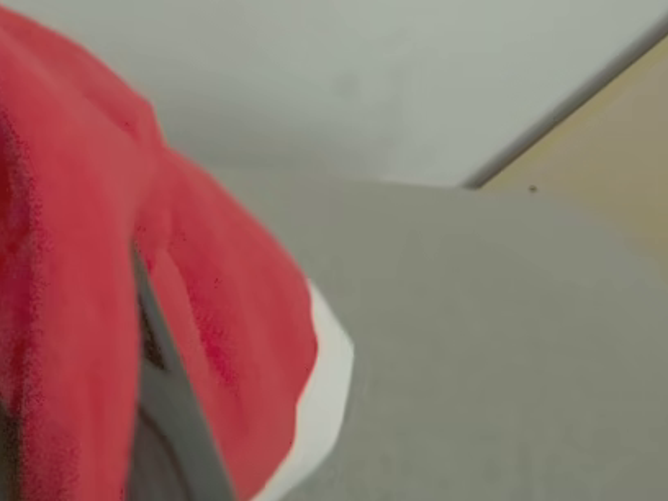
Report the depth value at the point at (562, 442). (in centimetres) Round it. 33 cm.
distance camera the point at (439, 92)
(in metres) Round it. 0.84 m.
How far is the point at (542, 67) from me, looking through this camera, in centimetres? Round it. 89 cm.
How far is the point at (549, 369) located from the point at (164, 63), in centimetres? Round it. 36 cm.
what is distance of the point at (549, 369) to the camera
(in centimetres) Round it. 37 cm.
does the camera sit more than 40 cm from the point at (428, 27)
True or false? True.
